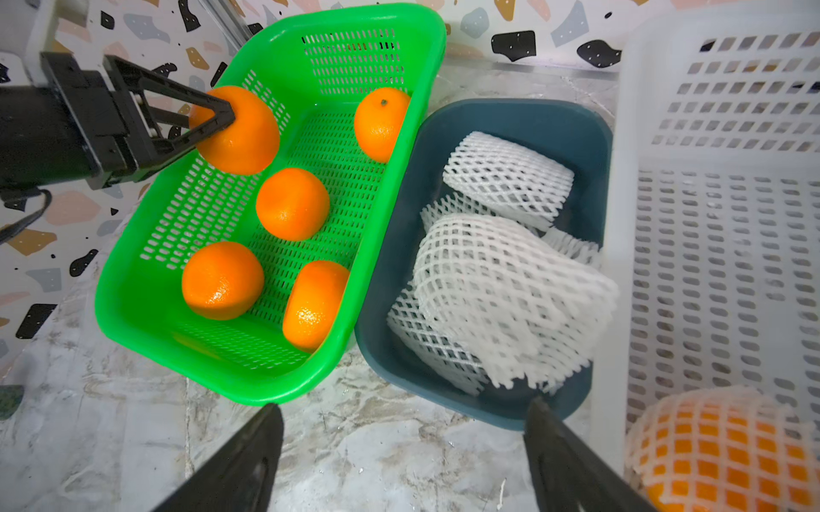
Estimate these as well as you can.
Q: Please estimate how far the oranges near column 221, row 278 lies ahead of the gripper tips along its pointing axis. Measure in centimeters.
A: Around 17.4 centimeters.
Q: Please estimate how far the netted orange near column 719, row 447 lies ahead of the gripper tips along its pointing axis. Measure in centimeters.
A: Around 2.5 centimeters.
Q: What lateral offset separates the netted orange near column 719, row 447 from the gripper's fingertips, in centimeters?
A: Right 15.4 centimeters.
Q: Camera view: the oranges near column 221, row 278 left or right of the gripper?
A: Left.
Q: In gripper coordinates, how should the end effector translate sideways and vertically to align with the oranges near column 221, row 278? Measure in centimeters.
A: Left 17.8 centimeters / down 5.6 centimeters.
